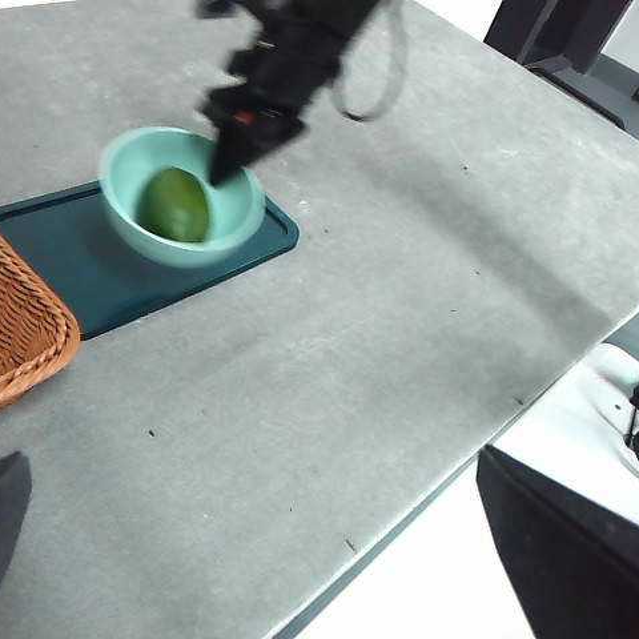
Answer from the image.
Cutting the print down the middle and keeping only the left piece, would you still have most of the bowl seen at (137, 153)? yes
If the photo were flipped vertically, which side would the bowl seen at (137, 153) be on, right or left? left
